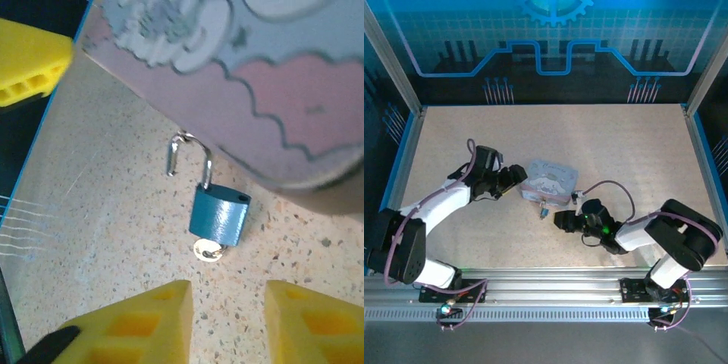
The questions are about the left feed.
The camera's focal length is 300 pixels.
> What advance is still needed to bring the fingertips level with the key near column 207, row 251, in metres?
0.054 metres more.
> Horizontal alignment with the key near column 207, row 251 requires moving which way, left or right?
Left, no doubt.
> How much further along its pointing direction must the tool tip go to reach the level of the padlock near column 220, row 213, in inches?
Close to 1.6 inches.
